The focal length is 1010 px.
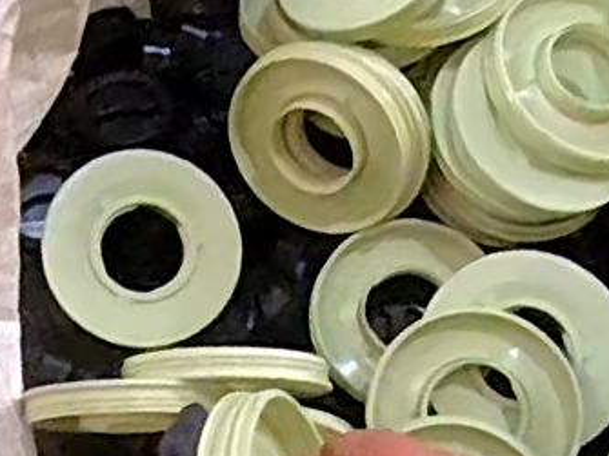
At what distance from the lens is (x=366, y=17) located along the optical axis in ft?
2.191

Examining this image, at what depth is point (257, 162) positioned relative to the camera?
71.4cm

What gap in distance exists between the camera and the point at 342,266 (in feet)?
2.296

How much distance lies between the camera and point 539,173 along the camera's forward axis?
651 millimetres

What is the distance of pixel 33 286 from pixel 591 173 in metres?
0.381

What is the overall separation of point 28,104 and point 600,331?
39.1 cm

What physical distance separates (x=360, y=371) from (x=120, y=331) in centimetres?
16.1

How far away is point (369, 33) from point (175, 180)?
16.1 cm

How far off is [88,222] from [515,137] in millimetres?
283

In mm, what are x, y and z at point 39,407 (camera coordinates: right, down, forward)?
(-159, 108, 595)

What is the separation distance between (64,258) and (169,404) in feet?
0.496

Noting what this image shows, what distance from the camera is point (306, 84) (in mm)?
669

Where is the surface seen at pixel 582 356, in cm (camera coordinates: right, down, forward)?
(17.5, 8.2, 63.9)

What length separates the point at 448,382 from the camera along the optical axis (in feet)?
2.094

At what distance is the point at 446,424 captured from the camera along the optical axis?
0.611 m

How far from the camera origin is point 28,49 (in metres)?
0.631

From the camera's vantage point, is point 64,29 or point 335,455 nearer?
point 335,455

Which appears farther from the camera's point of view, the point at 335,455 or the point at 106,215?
the point at 106,215

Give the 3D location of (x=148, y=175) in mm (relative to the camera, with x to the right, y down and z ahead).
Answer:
(-105, -35, 680)

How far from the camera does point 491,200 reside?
654mm
